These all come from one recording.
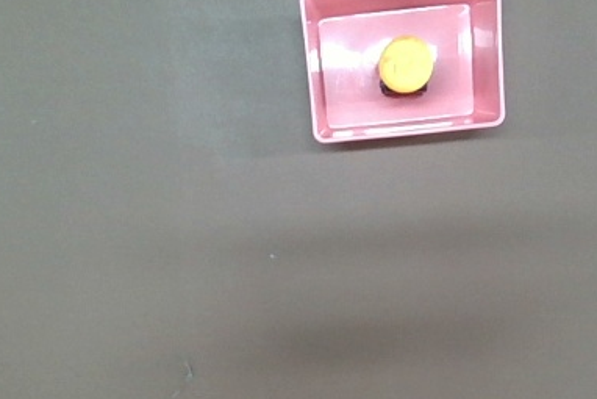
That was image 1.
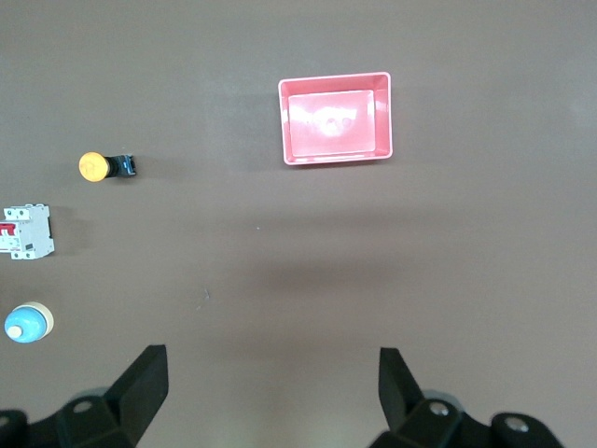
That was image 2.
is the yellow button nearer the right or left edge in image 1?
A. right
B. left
A.
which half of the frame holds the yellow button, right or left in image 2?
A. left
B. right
A.
